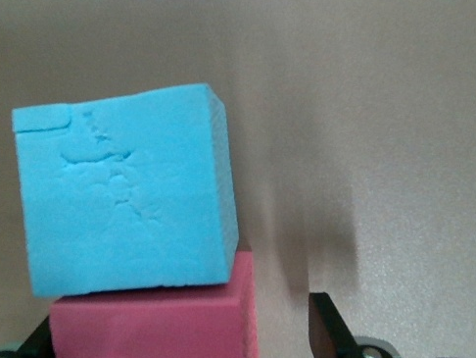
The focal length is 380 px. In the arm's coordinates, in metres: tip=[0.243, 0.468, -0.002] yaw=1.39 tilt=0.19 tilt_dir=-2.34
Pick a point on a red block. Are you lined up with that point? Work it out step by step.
Red block: at (153, 340)
Where the gripper would land: (197, 298)
Gap right in the picture ≈ -0.001 m
Gap up in the picture ≈ 0.009 m (measured parallel to the ground, though from here the point appears below the landing spot)
Picture right, in the arm's axes = (cos(yaw), sin(yaw)) = (cos(1.39), sin(1.39)) = (0.180, 0.984)
Picture up, in the arm's axes = (-sin(yaw), cos(yaw)) = (-0.984, 0.180)
Move = gap right × picture right + gap up × picture up = -0.001 × (0.180, 0.984) + 0.009 × (-0.984, 0.180) = (-0.009, 0.001) m
New position = tip + move = (0.243, 0.468) + (-0.009, 0.001) = (0.234, 0.469) m
Length of the move = √((-0.009)² + 0.001²) = 0.009 m
Lined up (within 0.02 m)? 0.009 < 0.02, so yes
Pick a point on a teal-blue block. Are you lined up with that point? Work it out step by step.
Teal-blue block: at (123, 204)
Where the gripper would land: (197, 298)
Gap right in the picture ≈ -0.010 m
Gap up in the picture ≈ 0.048 m
Picture right, in the arm's axes = (cos(yaw), sin(yaw)) = (cos(1.39), sin(1.39)) = (0.180, 0.984)
Picture up, in the arm's axes = (-sin(yaw), cos(yaw)) = (-0.984, 0.180)
Move = gap right × picture right + gap up × picture up = -0.010 × (0.180, 0.984) + 0.048 × (-0.984, 0.180) = (-0.049, -0.001) m
New position = tip + move = (0.243, 0.468) + (-0.049, -0.001) = (0.194, 0.467) m
Length of the move = √((-0.049)² + (-0.001)²) = 0.049 m
Lined up (within 0.02 m)? 0.049 ≥ 0.02, so no
